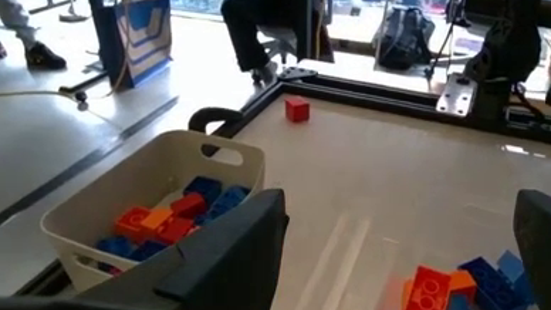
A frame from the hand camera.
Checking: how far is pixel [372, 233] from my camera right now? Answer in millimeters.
roughly 518 millimeters
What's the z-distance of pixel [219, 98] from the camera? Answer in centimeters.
roughly 281.5 centimeters
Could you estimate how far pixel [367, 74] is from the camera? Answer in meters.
roughly 0.887 meters
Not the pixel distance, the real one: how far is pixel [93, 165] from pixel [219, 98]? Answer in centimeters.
roughly 84.5 centimeters
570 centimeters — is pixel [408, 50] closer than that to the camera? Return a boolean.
true
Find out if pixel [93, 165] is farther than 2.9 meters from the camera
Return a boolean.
false
